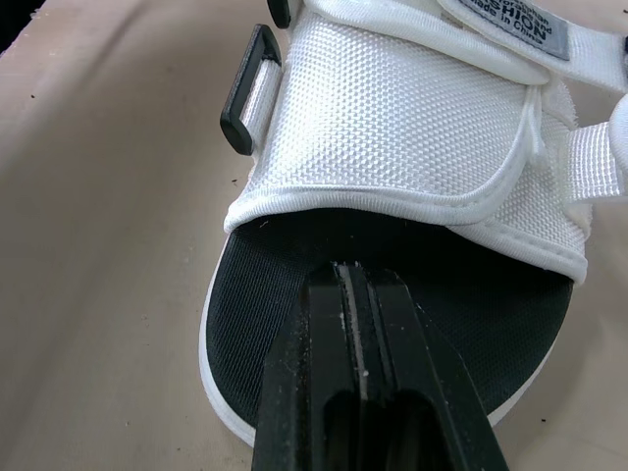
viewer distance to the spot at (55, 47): 0.184 metres
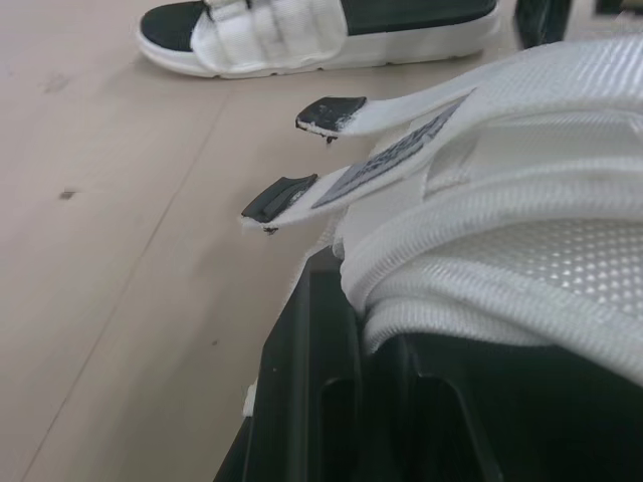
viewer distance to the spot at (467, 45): 0.268 metres
